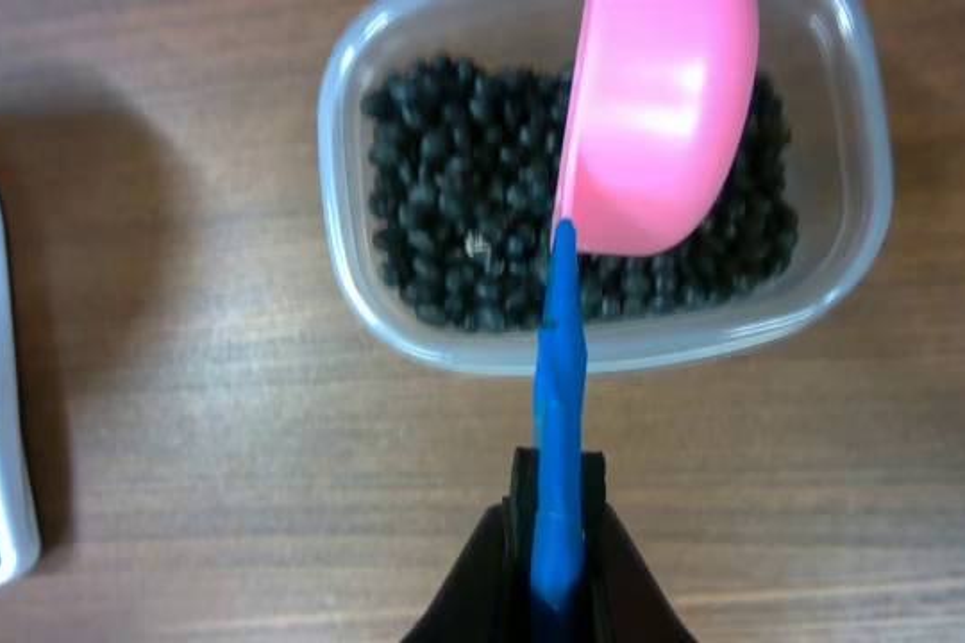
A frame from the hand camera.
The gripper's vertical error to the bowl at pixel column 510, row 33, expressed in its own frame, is 80 millimetres up.
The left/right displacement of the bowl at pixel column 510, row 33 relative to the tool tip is 19 millimetres to the left.
